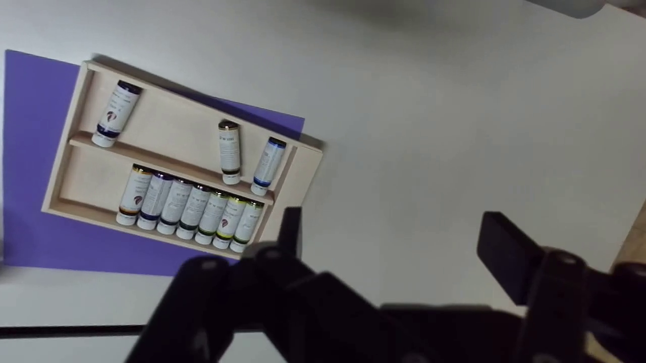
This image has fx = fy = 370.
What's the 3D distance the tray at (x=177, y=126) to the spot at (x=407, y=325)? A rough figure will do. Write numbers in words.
Four hundred twenty-nine millimetres.
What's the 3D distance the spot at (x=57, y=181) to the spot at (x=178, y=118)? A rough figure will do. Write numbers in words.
One hundred fifty millimetres.
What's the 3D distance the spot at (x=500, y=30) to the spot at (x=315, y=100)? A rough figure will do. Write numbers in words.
Two hundred ninety-seven millimetres.
